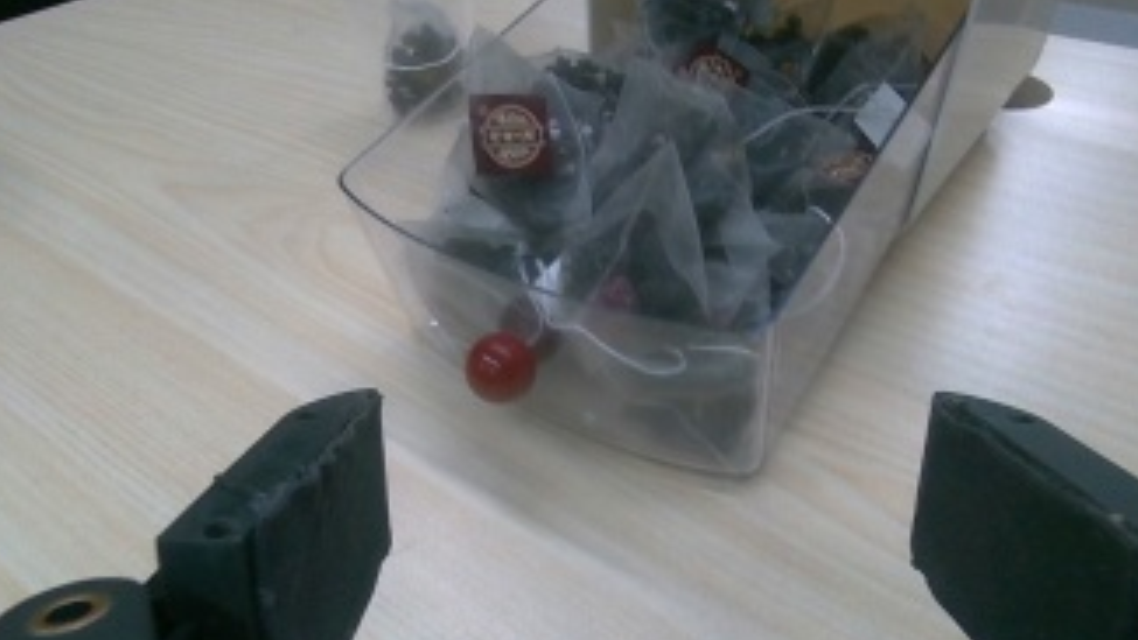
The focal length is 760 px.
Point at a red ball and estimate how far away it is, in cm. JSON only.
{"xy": [502, 354], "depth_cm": 18.1}
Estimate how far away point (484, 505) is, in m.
0.196
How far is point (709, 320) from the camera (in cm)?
19.0
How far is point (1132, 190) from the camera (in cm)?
29.3
